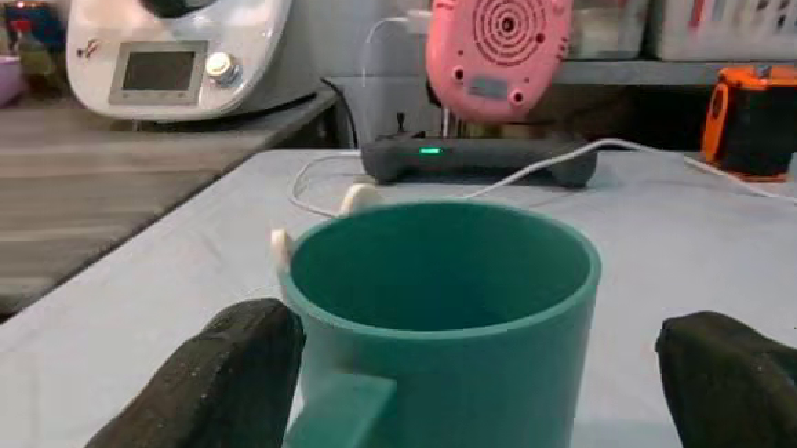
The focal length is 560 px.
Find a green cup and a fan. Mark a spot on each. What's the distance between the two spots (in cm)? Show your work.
Green cup: at (479, 425), depth ≈ 12.2 cm
Fan: at (501, 28), depth ≈ 49.9 cm
Offset in the image plane ≈ 27.5 cm
Depth offset = 49.9 - 12.2 = 37.7 cm
Distance = sqrt(offset in the image plane^2 + depth offset^2) = sqrt(27.5^2 + 37.7^2) = 46.7 cm
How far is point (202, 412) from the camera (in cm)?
6.3
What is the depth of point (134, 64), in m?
0.687
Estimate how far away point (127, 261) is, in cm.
37.4
